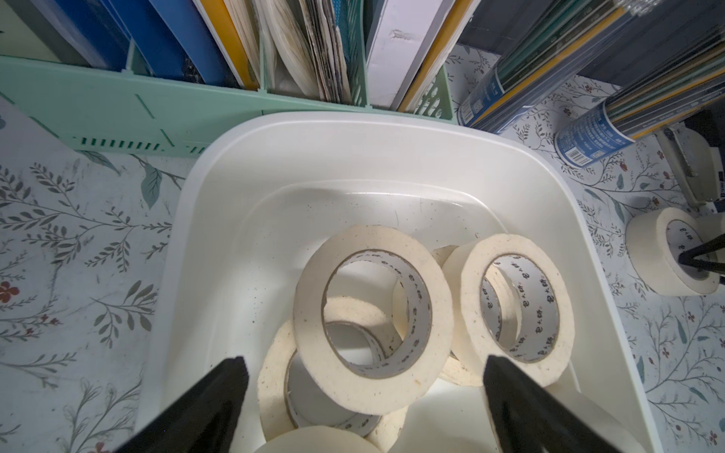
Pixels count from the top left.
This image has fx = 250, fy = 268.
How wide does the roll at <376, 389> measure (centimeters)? 11.3 centimeters or so.
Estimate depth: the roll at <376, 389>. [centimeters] Depth: 16.0 centimeters.
